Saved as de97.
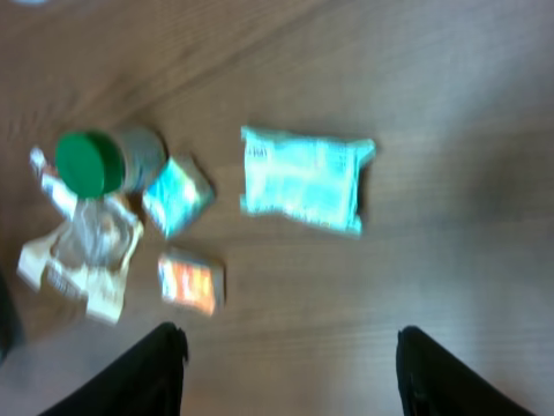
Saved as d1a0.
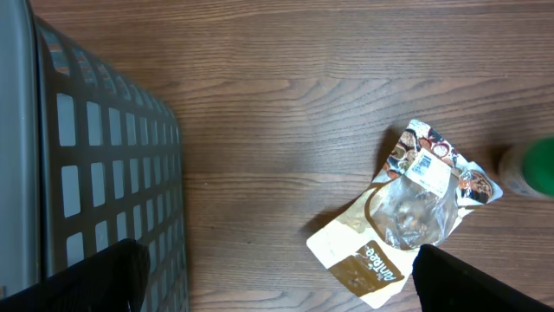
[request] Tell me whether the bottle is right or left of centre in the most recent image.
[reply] Right.
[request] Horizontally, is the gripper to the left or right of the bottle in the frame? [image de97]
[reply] Right.
